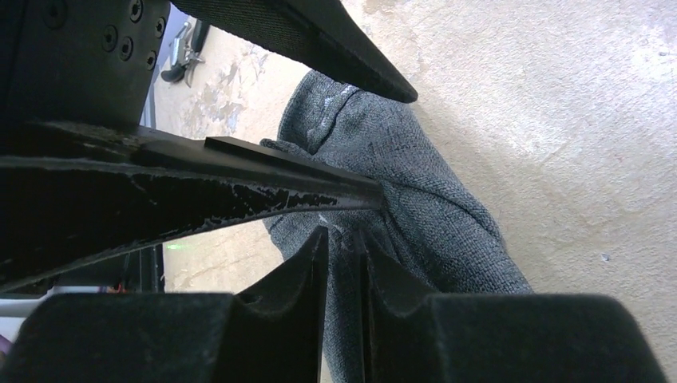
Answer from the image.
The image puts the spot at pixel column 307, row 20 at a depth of 7.3 cm.
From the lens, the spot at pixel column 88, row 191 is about 5.2 cm away.
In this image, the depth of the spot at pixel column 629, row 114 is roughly 10.3 cm.
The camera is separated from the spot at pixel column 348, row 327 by 13.2 cm.
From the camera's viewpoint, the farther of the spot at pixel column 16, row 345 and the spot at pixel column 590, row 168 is the spot at pixel column 590, row 168.
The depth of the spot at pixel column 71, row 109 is 7.7 cm.
